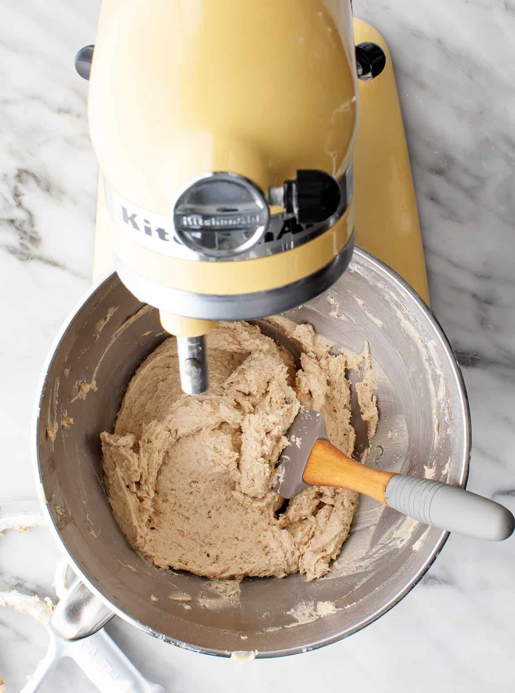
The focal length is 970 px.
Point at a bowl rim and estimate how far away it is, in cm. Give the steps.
Location: (287, 651)
Edges: (44, 508), (470, 439)
Size in the image = √((470 - 44)² + (508 - 439)²) = 432 px
True size ≈ 21.8 cm
Distance = focal length × true size / size in the image = 970 × 21.8 / 432 = 48.9 cm
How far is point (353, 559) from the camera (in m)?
0.547
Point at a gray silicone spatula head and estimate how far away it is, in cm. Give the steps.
Location: (298, 452)
Edges: (283, 497), (313, 411)
Size in the image = √((313 - 283)² + (497 - 411)²) = 91 px
True size ≈ 5.2 cm
Distance = focal length × true size / size in the image = 970 × 5.2 / 91 = 55.4 cm
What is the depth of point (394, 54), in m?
0.597
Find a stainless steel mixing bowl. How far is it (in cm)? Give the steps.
Location: (262, 602)
Edges: (44, 502), (466, 432)
Size in the image = √((466 - 44)² + (502 - 432)²) = 428 px
True size ≈ 23.2 cm
Distance = focal length × true size / size in the image = 970 × 23.2 / 428 = 52.6 cm
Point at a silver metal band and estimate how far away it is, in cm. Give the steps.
Location: (174, 247)
Edges: (118, 230), (340, 217)
Size in the image = √((340 - 118)² + (230 - 217)²) = 222 px
True size ≈ 9.1 cm
Distance = focal length × true size / size in the image = 970 × 9.1 / 222 = 39.8 cm
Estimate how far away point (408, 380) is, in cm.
54.0
